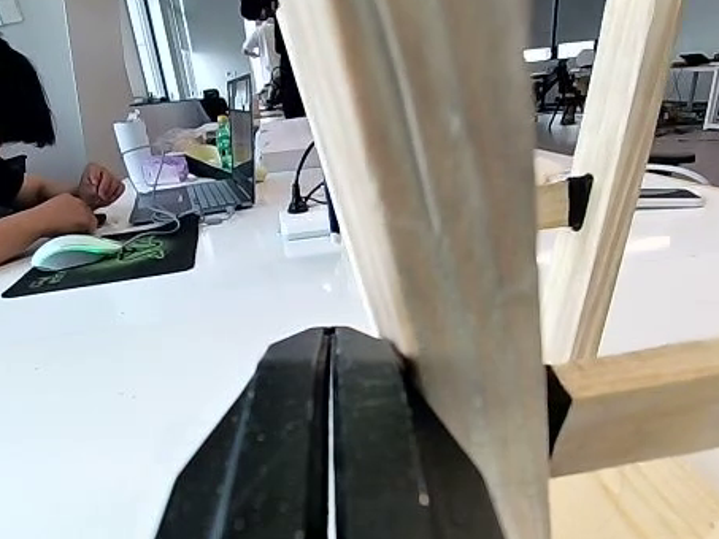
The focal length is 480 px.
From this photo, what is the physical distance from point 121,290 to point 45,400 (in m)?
0.230

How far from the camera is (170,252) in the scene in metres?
0.698

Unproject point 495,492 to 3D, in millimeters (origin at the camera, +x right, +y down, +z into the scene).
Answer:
(25, 41, 88)

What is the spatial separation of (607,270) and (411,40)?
190mm

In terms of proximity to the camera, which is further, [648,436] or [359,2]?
[648,436]

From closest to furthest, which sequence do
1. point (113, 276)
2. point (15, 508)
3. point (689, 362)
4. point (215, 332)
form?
point (689, 362)
point (15, 508)
point (215, 332)
point (113, 276)

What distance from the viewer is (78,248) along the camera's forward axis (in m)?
0.682

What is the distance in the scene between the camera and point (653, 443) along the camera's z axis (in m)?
0.104

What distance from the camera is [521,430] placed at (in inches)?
3.31

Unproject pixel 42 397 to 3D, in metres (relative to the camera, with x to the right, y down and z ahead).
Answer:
(-0.247, 0.099, 0.352)

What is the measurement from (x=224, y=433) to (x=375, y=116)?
50 millimetres

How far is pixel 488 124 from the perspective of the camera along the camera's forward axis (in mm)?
72

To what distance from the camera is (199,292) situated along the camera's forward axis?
53.6 centimetres

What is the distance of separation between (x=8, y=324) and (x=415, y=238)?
0.573 meters

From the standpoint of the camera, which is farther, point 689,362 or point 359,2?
point 689,362

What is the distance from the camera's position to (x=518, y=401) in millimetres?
82

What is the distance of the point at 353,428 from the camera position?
0.063 metres

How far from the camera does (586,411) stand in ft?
0.315

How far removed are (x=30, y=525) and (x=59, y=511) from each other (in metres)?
0.014

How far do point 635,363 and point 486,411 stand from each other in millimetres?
40

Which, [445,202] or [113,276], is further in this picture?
[113,276]

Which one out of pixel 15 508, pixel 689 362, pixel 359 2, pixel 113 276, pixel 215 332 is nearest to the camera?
pixel 359 2

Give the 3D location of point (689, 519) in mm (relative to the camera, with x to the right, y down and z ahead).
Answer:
(144, 110, 214)
